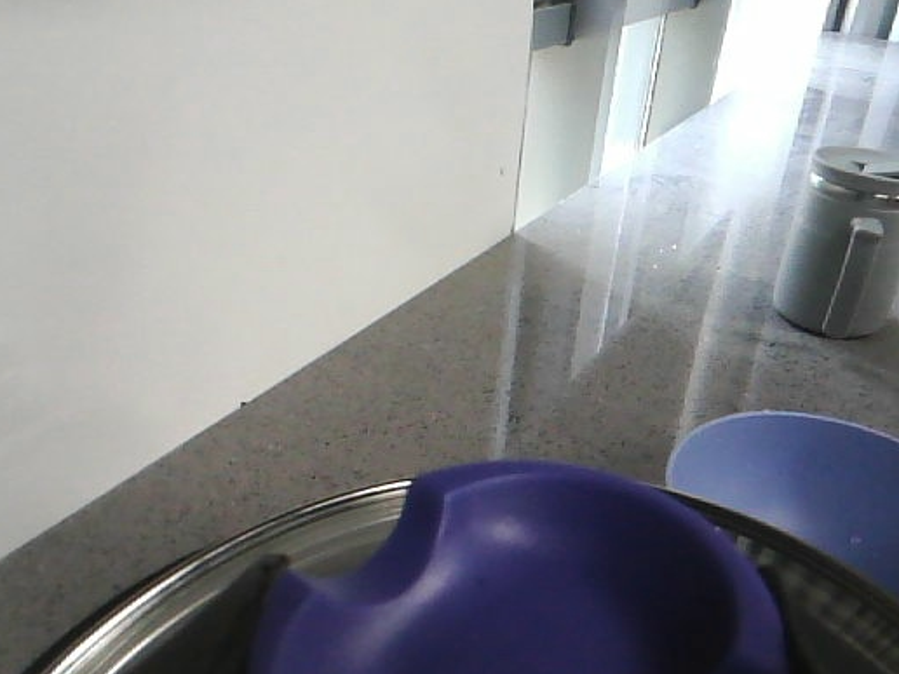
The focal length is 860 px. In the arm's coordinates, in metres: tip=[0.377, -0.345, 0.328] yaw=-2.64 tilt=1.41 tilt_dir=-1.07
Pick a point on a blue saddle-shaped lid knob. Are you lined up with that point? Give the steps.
Blue saddle-shaped lid knob: pixel (554, 653)
Where the gripper would land if it went straight down: (508, 620)
Error right in the image ≈ 0.005 m
Error up in the image ≈ -0.016 m
Image right, in the arm's axes = (cos(yaw), sin(yaw)) = (cos(-2.64), sin(-2.64)) = (-0.877, -0.481)
Image up, in the arm's axes = (-sin(yaw), cos(yaw)) = (0.481, -0.877)
Move = error right × image right + error up × image up = 0.005 × (-0.877, -0.481) + (-0.016) × (0.481, -0.877) = (-0.012, 0.012) m
Target = tip + move = (0.377, -0.345) + (-0.012, 0.012) = (0.365, -0.333) m
Distance to move = √((-0.012)² + 0.012²) = 0.017 m
Lined up (within 0.02 m)? 0.017 < 0.02, so yes
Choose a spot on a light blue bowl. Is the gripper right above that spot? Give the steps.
Light blue bowl: pixel (852, 490)
Where the gripper would land if it went straight down: (508, 620)
Error right in the image ≈ 0.180 m
Error up in the image ≈ 0.256 m
Image right, in the arm's axes = (cos(yaw), sin(yaw)) = (cos(-2.64), sin(-2.64)) = (-0.877, -0.481)
Image up, in the arm's axes = (-sin(yaw), cos(yaw)) = (0.481, -0.877)
Move = error right × image right + error up × image up = 0.180 × (-0.877, -0.481) + 0.256 × (0.481, -0.877) = (-0.035, -0.311) m
Target = tip + move = (0.377, -0.345) + (-0.035, -0.311) = (0.342, -0.656) m
Distance to move = √((-0.035)² + (-0.311)²) = 0.313 m
Lined up (within 0.02 m)? 0.313 ≥ 0.02, so no
